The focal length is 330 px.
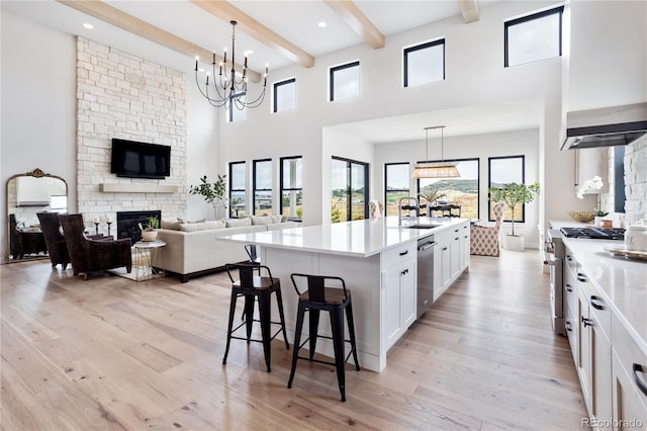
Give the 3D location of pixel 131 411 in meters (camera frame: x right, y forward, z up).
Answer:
(-1.05, 1.79, -1.07)

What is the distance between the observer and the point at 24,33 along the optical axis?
5934 millimetres

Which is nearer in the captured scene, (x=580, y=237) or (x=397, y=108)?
(x=580, y=237)

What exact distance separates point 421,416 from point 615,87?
2.49 meters

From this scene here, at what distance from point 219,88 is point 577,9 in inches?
354

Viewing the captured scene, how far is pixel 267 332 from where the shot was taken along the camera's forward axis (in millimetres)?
2250

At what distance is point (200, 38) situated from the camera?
6441mm

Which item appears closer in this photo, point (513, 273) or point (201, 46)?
point (513, 273)

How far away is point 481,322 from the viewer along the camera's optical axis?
3.04 metres

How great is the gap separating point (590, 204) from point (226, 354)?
524cm

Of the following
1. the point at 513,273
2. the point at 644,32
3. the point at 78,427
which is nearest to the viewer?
the point at 78,427

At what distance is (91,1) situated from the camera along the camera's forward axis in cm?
507

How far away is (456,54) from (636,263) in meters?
5.21

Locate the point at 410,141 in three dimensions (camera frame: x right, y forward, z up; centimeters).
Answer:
(241, 898, 205)

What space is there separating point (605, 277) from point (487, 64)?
17.2 feet

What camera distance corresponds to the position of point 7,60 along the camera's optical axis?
5758 mm

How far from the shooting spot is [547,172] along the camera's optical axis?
4.97m

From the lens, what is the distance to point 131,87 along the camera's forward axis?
7.35 m

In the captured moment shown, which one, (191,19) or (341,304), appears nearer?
(341,304)

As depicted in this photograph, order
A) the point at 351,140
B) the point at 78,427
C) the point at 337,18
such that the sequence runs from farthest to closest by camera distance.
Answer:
the point at 351,140
the point at 337,18
the point at 78,427

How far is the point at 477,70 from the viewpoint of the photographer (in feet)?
18.1

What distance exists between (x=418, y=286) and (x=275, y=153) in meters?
6.20

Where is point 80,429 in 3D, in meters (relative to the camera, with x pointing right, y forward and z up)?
(-1.23, 1.65, -1.08)
